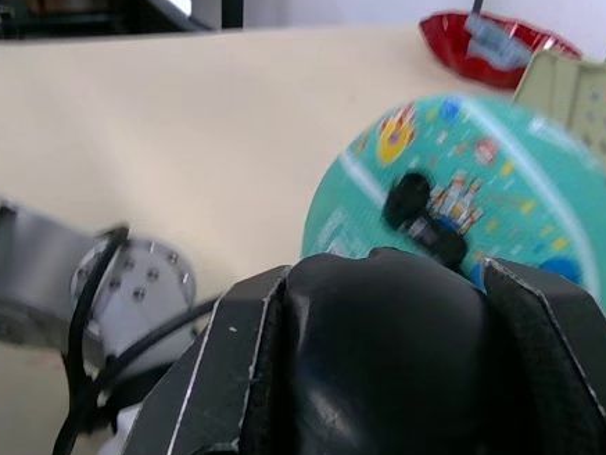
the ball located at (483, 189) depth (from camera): 229 mm
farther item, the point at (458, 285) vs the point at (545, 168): the point at (545, 168)
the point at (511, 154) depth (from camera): 234 mm
